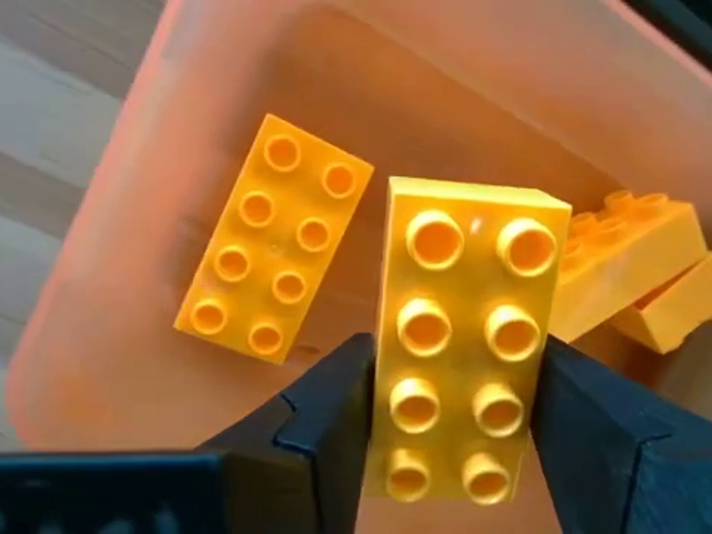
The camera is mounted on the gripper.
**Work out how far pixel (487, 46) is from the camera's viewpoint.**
139 mm

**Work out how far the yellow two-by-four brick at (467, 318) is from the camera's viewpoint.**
85 mm

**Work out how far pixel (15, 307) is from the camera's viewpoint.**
152 mm

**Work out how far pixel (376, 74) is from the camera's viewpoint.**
148 mm

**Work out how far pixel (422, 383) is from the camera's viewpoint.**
88 mm

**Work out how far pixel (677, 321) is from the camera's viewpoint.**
147 mm

